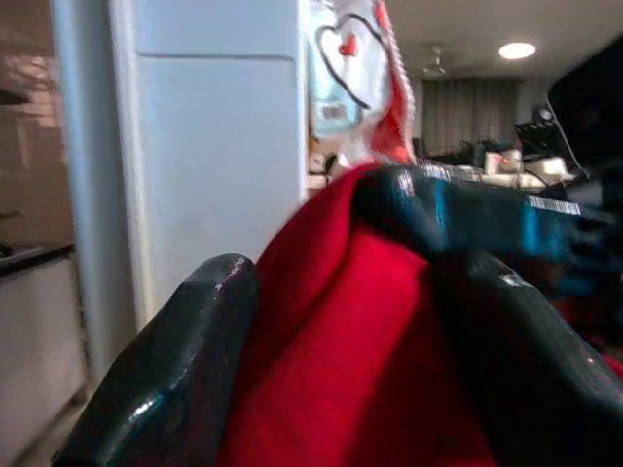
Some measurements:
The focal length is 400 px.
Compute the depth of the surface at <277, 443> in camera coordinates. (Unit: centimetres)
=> 7.2 centimetres
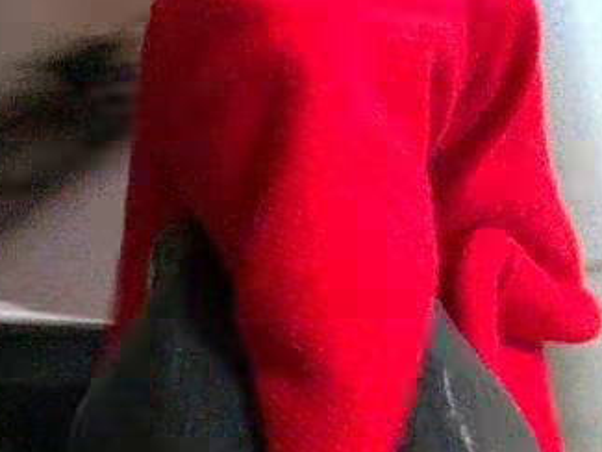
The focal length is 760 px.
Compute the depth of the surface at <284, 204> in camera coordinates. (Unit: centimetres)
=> 6.1 centimetres
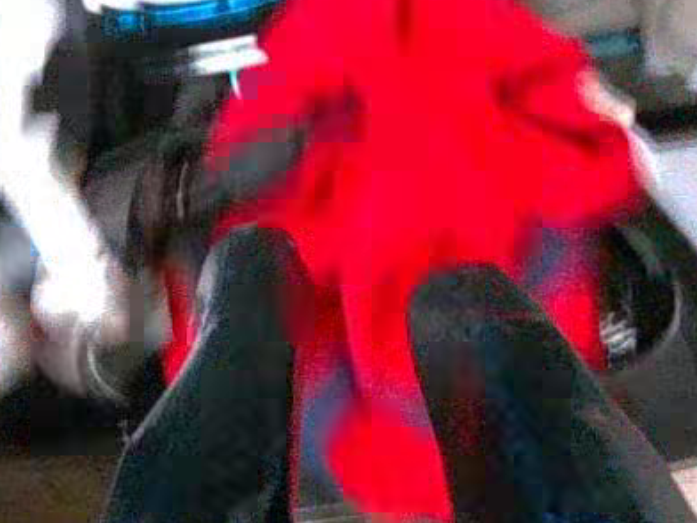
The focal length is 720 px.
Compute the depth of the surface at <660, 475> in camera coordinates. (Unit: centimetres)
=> 6.5 centimetres
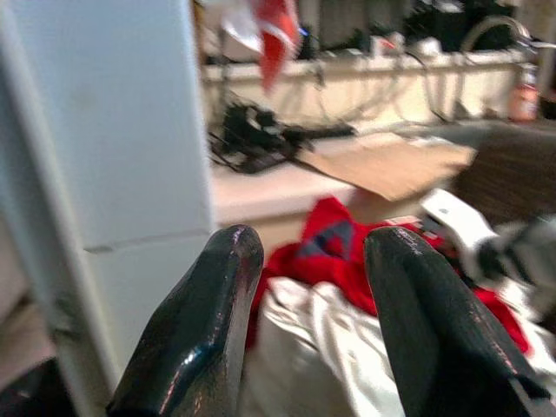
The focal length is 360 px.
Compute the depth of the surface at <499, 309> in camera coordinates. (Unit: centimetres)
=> 36.6 centimetres
